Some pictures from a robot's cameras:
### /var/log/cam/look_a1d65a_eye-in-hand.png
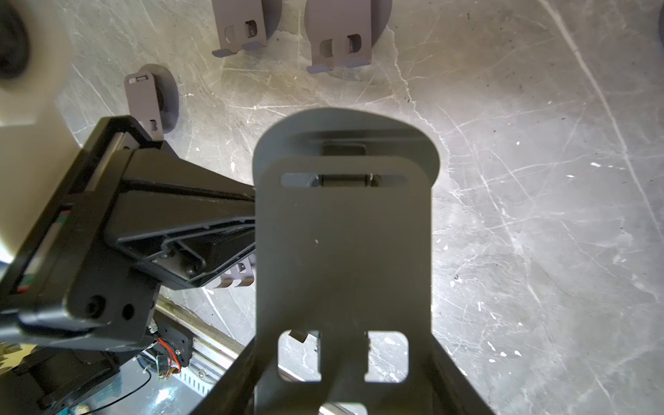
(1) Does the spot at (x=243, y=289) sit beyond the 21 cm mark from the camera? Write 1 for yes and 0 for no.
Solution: 1
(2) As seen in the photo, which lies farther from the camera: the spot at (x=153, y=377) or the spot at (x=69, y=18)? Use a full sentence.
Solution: Given the spot at (x=153, y=377) and the spot at (x=69, y=18), the farther one from the lens is the spot at (x=153, y=377).
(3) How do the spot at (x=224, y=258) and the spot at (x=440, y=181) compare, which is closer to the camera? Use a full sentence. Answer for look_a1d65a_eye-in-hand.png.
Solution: Measured from the camera, the closer of the spot at (x=224, y=258) and the spot at (x=440, y=181) is the spot at (x=224, y=258).
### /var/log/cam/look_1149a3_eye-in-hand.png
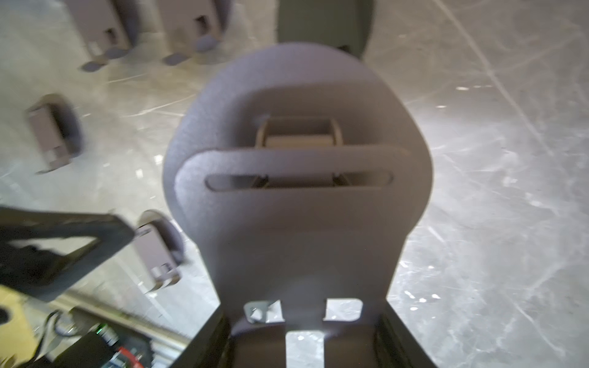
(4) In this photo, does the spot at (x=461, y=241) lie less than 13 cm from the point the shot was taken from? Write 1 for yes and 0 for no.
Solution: 0
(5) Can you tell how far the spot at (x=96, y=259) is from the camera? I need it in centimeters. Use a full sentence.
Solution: The picture puts the spot at (x=96, y=259) at a depth of 11.2 cm.
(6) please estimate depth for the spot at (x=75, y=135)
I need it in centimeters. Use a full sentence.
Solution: The camera is separated from the spot at (x=75, y=135) by 29.1 cm.
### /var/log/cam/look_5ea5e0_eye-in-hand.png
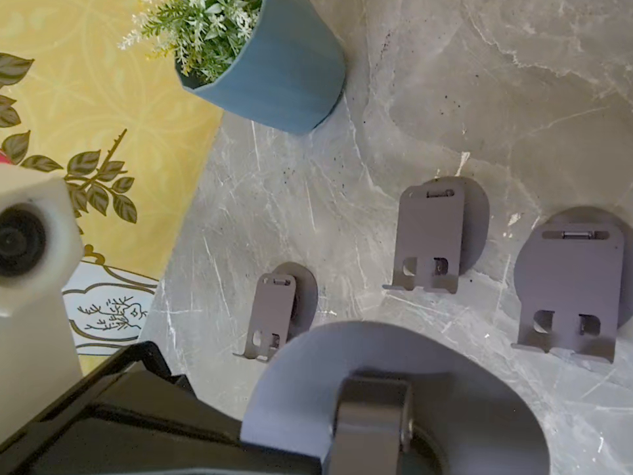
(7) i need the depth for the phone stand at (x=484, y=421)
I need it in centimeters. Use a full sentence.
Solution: From the lens, the phone stand at (x=484, y=421) is about 10.4 cm away.
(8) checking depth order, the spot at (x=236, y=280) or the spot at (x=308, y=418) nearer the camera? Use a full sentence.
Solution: Looking at the spot at (x=236, y=280) and the spot at (x=308, y=418), the camera sits closer to the spot at (x=308, y=418).
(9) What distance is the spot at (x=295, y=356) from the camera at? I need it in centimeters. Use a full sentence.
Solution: In this image, the depth of the spot at (x=295, y=356) is roughly 11.7 cm.
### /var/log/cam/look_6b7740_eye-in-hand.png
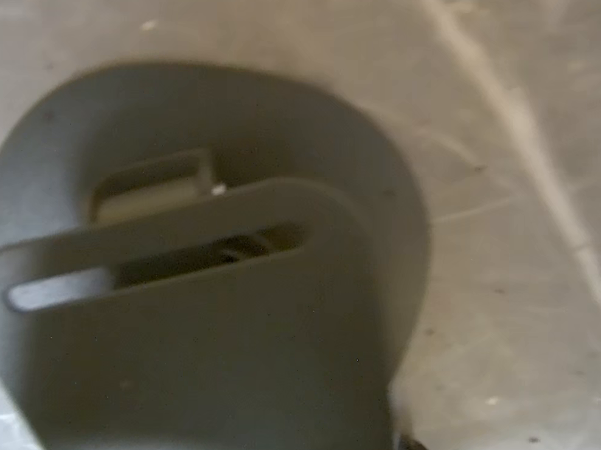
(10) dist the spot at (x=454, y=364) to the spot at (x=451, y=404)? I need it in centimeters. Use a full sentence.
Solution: Measured in 3D, the distance from the spot at (x=454, y=364) to the spot at (x=451, y=404) is 1.1 cm.
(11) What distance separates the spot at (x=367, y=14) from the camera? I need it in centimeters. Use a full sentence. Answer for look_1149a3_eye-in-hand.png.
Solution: The depth at the spot at (x=367, y=14) is 15.9 cm.
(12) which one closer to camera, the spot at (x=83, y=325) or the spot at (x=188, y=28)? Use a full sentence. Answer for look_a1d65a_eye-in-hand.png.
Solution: Looking at the spot at (x=83, y=325) and the spot at (x=188, y=28), the camera sits closer to the spot at (x=83, y=325).
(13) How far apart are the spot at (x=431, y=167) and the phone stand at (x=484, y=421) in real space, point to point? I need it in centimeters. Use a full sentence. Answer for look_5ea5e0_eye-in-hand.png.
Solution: The vector from the spot at (x=431, y=167) to the phone stand at (x=484, y=421) has a length of 29.8 cm.
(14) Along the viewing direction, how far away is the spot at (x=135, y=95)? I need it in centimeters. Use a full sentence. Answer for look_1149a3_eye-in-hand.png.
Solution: The spot at (x=135, y=95) has a depth from the camera of 24.6 cm.
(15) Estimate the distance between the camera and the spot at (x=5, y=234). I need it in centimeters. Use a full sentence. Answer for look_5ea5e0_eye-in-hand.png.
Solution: The distance between the lens and the spot at (x=5, y=234) is 12.3 cm.
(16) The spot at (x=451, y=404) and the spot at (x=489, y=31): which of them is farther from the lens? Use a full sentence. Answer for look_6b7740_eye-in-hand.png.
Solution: Of the spot at (x=451, y=404) and the spot at (x=489, y=31), the one sitting further away is the spot at (x=451, y=404).
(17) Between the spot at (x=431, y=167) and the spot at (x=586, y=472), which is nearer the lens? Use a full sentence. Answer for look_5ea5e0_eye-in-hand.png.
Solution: In the comparison between the spot at (x=586, y=472) and the spot at (x=431, y=167), the closer to the camera is the spot at (x=586, y=472).
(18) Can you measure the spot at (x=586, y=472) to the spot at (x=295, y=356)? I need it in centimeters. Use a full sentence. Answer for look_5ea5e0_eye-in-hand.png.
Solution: The distance of the spot at (x=586, y=472) from the spot at (x=295, y=356) is about 23.9 cm.
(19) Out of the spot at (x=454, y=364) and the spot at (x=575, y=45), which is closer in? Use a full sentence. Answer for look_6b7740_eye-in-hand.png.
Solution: Looking at the spot at (x=454, y=364) and the spot at (x=575, y=45), the camera sits closer to the spot at (x=575, y=45).
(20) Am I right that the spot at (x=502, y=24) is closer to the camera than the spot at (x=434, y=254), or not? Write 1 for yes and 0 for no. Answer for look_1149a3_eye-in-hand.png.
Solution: 1
